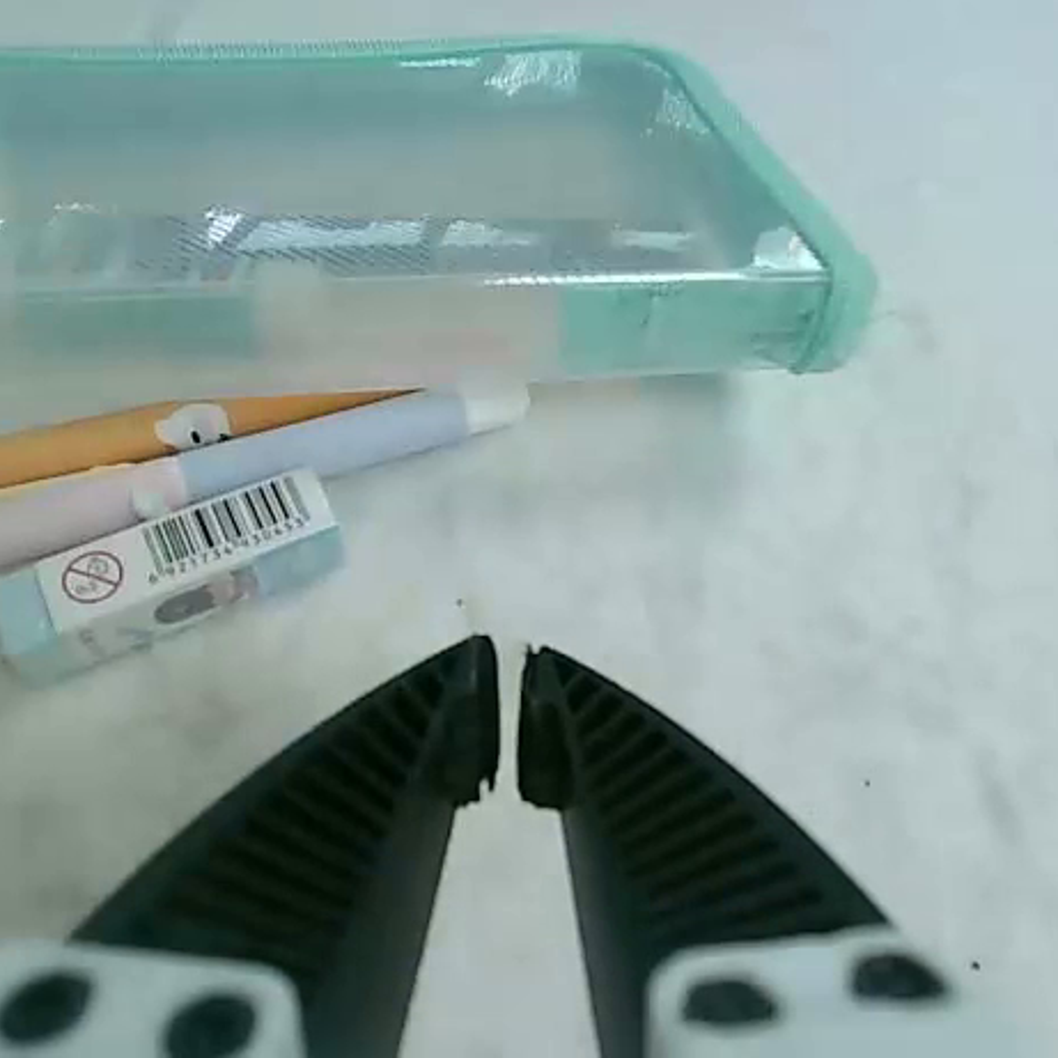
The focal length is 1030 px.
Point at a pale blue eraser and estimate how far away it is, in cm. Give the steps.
Location: (97, 600)
Edge pixels: (144, 524), (183, 630)
Span in pixels = √((183 - 144)² + (630 - 524)²) = 113 px
Real span ≈ 2.1 cm
Distance from the camera = focal length · real span / span in pixels = 1030 · 2.1 / 113 = 19.1 cm
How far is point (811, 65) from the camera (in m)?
0.310
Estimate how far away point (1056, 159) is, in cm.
29.9
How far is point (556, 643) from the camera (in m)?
0.204
